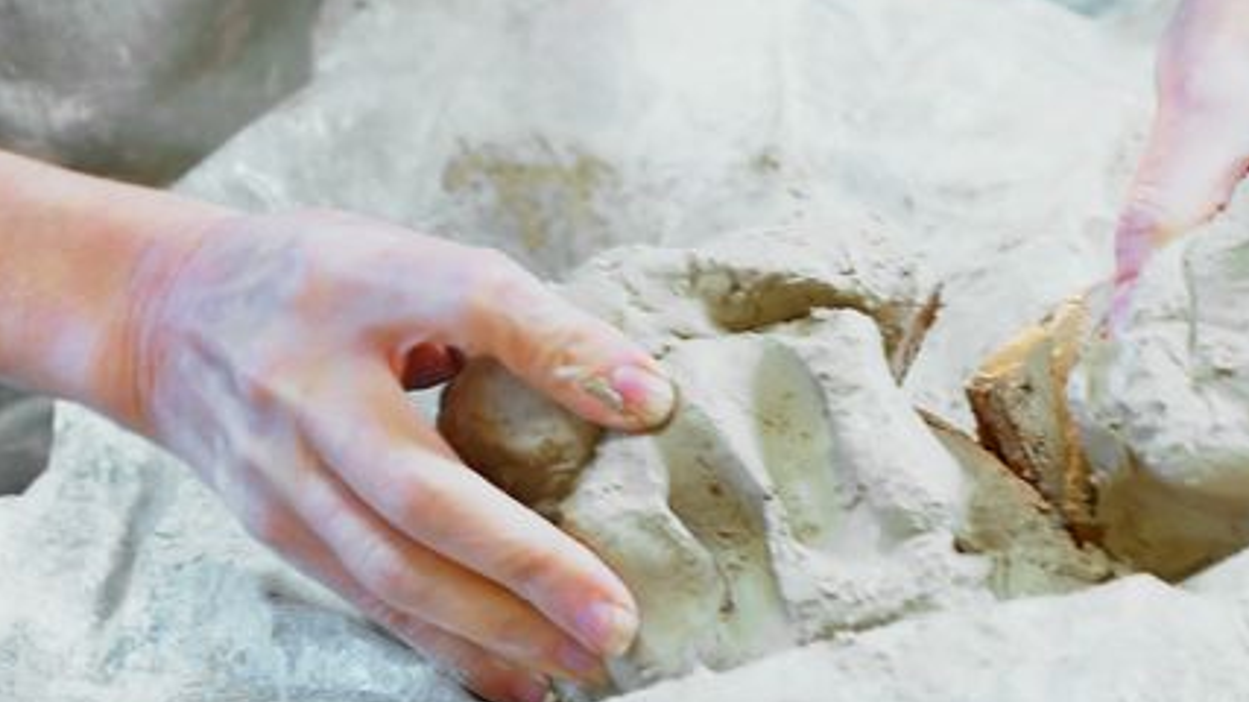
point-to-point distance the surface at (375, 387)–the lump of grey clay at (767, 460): 3.5 inches
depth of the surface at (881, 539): 44.0 inches
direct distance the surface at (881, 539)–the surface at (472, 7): 11.3 inches
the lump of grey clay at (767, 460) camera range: 44.2 inches
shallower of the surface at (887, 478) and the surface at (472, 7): The surface at (887, 478)
